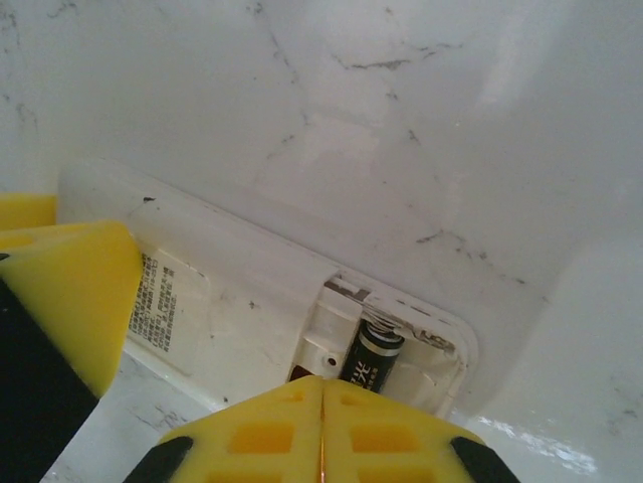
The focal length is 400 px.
Q1. To move the view from the white remote at 252,292 over to the dark battery at 374,354, should the frame pan right or left?
a) right
b) left
A1. a)

Q2. From the camera's view, which of left or right makes the statement 'the white remote at 252,292 lies to the ___ of the dark battery at 374,354' untrue?
a) right
b) left
A2. a)

